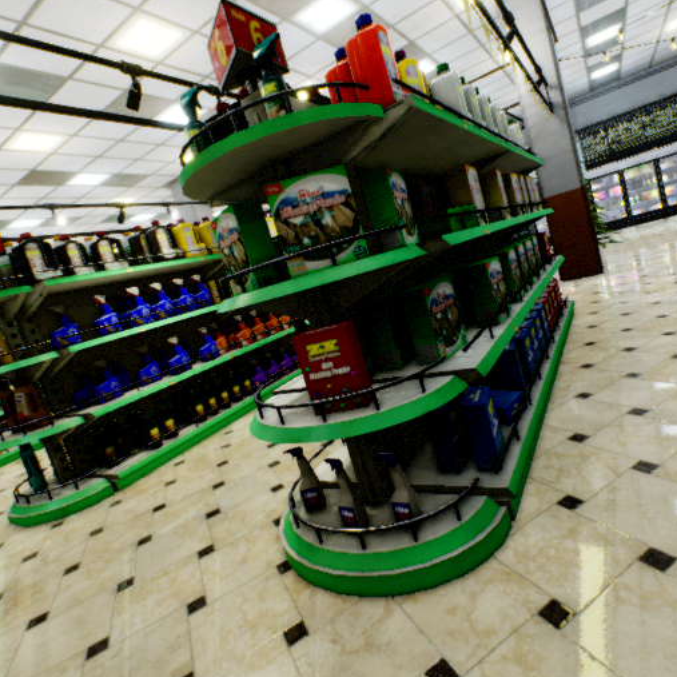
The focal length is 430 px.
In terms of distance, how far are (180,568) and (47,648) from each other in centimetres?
62

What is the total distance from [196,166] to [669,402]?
2.93 meters

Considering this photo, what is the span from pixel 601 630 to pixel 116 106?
29.1 feet

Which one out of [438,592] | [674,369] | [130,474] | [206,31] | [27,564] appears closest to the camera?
[438,592]

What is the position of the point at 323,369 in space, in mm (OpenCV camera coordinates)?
(-57, 127, 1847)

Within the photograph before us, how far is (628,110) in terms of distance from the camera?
14.0m

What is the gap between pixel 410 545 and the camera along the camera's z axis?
1813 millimetres

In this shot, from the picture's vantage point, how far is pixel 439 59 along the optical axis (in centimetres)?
862

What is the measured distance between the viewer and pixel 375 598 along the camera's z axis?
180 cm

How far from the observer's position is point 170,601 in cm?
222

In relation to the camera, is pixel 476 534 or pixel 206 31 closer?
pixel 476 534

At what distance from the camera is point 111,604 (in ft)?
7.75

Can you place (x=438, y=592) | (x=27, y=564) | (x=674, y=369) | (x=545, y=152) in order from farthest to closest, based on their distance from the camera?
(x=545, y=152), (x=27, y=564), (x=674, y=369), (x=438, y=592)

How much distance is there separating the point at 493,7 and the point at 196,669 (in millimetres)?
9472

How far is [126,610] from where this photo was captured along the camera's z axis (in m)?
2.27

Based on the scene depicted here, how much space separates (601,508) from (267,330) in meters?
4.49

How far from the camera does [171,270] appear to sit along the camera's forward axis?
5.12 m

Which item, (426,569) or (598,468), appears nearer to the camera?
(426,569)

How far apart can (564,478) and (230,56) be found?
2.53 metres

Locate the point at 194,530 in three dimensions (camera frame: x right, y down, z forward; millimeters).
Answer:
(-907, 1215, 2845)

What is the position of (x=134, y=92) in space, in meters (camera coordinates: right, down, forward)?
(-1.65, -2.00, 3.47)

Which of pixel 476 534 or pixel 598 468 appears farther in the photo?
pixel 598 468

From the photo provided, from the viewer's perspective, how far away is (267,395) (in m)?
5.54
